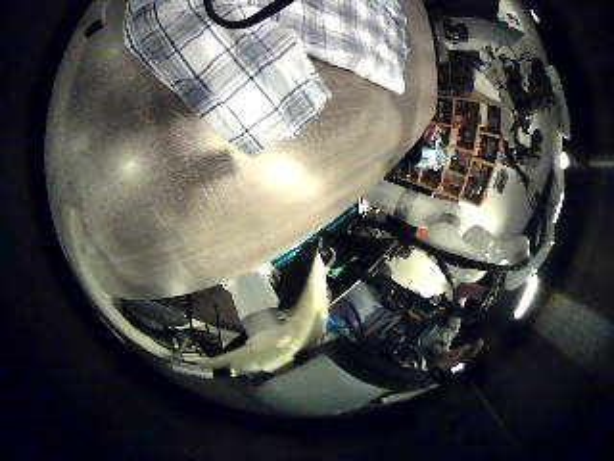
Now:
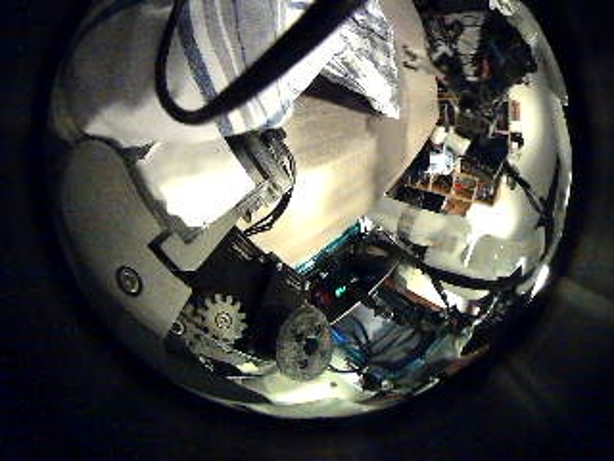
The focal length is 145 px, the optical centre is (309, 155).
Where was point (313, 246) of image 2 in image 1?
[322, 220]
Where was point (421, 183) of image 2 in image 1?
[411, 175]
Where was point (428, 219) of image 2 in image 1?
[425, 203]
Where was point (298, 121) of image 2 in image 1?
hidden
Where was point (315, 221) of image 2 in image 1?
[327, 194]
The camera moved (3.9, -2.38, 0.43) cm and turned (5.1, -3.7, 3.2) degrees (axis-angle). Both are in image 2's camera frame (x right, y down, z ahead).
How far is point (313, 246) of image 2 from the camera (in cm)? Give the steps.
Same point in image 1: (322, 220)
Lens distortion: too large to triangulate
Depth by eye ≈ 22.6 cm
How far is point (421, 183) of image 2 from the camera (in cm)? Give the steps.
Same point in image 1: (411, 175)
Lens distortion: too large to triangulate
Depth by eye ≈ 208.1 cm
